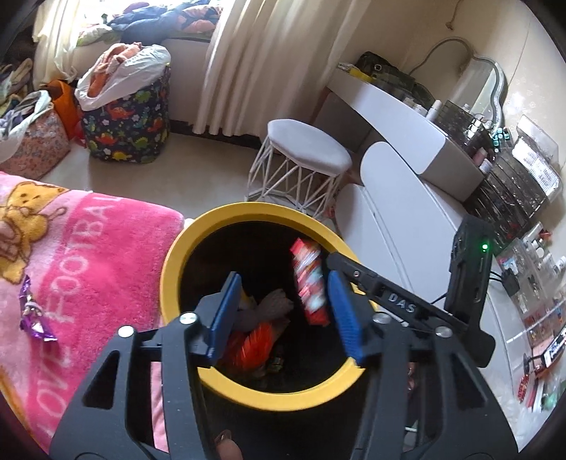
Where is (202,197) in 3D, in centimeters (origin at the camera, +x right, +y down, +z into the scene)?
(-39.2, -13.3, 100.5)

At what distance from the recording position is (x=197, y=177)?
3.516 ft

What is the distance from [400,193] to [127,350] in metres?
0.64

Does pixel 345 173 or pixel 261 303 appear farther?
pixel 345 173

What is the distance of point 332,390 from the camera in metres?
0.17

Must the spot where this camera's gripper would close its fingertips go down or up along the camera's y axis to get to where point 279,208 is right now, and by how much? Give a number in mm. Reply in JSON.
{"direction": "up", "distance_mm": 60}

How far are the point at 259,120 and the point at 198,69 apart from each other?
49.8 centimetres

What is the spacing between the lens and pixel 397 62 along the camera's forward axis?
0.98m

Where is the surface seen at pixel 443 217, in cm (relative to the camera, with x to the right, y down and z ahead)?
(36.6, -1.7, 39.9)

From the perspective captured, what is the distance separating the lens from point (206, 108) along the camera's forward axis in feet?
3.31

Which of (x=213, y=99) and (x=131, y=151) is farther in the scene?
(x=213, y=99)

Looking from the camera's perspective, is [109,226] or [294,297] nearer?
[109,226]

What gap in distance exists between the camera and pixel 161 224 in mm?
267

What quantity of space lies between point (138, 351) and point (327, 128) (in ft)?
4.75

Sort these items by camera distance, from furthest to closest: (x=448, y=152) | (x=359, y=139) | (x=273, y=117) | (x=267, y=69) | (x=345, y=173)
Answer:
1. (x=359, y=139)
2. (x=273, y=117)
3. (x=267, y=69)
4. (x=345, y=173)
5. (x=448, y=152)

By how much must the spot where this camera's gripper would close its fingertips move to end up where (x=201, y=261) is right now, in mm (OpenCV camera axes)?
(-103, 12, 130)

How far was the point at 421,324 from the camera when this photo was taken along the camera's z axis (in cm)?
10.9

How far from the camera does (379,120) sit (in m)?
0.65

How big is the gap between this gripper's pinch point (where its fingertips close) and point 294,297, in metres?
0.28

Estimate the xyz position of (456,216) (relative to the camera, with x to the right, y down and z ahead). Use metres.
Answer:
(0.454, -0.022, 0.437)

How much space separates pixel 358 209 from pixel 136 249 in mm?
678

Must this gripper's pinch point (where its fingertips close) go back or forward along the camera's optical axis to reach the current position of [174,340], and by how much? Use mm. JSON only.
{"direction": "back", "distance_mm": 67}

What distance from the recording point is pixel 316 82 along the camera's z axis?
102.2 cm

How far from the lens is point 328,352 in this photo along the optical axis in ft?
0.88

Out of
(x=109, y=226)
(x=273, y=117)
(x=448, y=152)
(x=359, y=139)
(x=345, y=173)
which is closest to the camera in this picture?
(x=109, y=226)

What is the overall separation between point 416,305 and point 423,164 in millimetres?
496

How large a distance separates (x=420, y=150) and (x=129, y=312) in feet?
2.23
